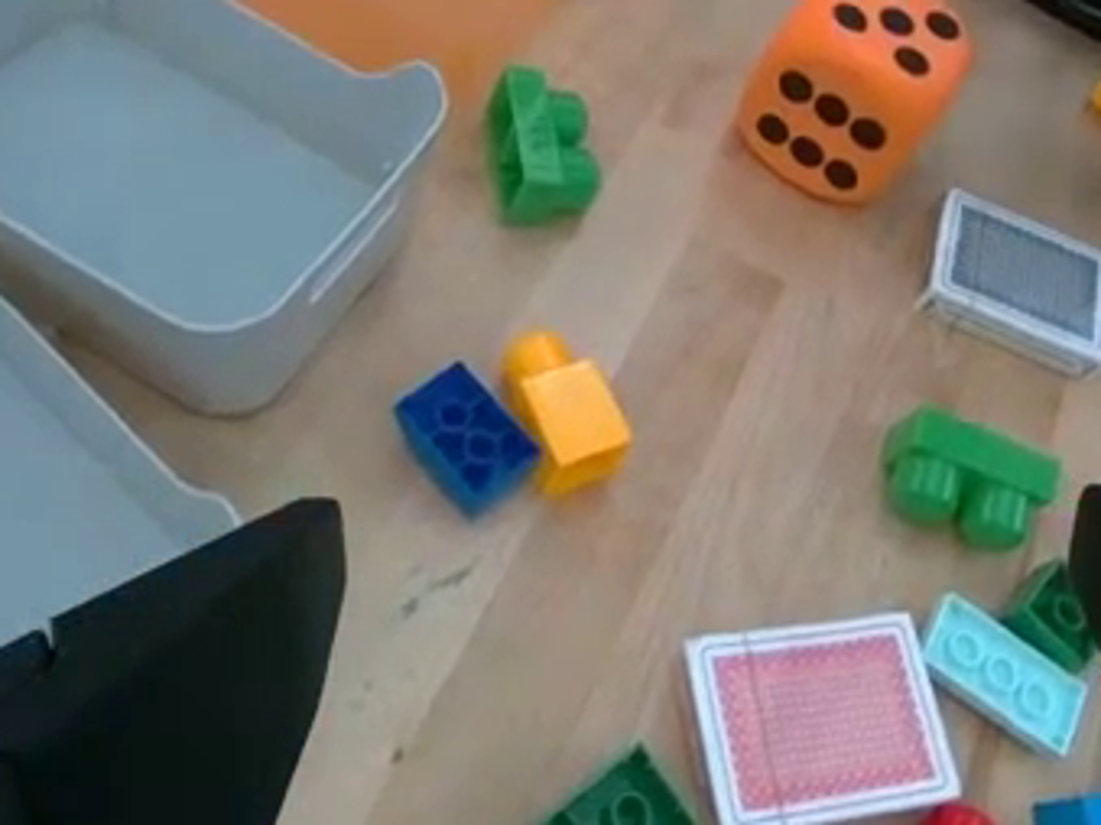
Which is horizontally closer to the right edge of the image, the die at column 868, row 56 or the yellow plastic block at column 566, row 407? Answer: The die
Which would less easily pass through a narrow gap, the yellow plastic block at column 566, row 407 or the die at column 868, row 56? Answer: The die
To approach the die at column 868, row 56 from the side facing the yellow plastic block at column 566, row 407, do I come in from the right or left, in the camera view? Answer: Left
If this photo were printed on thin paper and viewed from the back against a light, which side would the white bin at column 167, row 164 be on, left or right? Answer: Right
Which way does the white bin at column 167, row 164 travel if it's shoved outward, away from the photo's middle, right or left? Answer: Left
